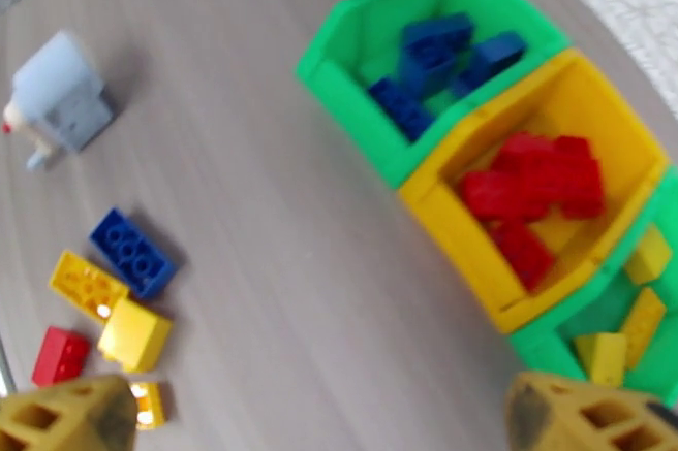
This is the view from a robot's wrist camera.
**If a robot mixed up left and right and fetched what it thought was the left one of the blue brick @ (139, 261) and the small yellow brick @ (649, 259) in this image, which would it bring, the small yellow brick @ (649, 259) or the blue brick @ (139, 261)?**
The small yellow brick

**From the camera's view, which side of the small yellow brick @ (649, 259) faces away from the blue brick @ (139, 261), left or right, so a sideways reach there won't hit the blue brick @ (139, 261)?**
Right

